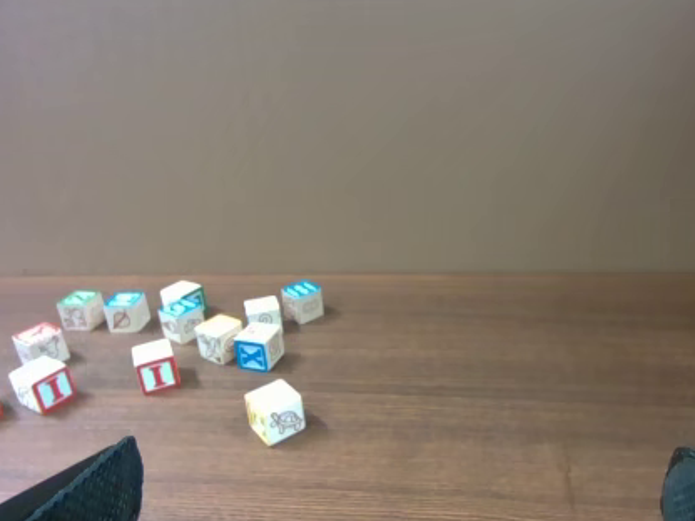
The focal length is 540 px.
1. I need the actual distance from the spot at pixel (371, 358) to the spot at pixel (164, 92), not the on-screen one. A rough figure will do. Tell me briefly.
~14 inches
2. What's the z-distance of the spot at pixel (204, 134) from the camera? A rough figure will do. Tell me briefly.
Roughly 24 inches.
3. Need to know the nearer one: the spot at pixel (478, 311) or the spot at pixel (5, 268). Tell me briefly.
The closer one is the spot at pixel (478, 311).
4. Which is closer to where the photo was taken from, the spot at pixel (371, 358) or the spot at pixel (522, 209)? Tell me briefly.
The closer one is the spot at pixel (371, 358).
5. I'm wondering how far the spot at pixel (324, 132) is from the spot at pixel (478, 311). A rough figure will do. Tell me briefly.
10 inches or so.
